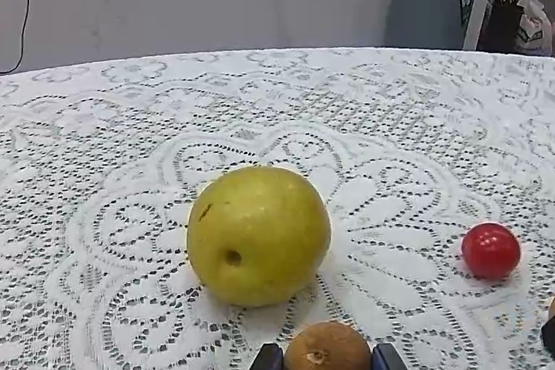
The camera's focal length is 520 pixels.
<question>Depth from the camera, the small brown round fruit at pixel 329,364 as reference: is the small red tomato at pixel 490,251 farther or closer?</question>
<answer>farther</answer>
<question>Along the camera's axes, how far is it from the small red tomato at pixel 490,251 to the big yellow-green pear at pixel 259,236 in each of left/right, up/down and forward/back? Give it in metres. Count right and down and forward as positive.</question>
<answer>-0.108, -0.008, -0.055</answer>
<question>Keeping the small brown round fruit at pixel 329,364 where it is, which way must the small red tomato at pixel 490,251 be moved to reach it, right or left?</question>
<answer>left</answer>
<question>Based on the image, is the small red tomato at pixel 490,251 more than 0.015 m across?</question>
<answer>Yes</answer>
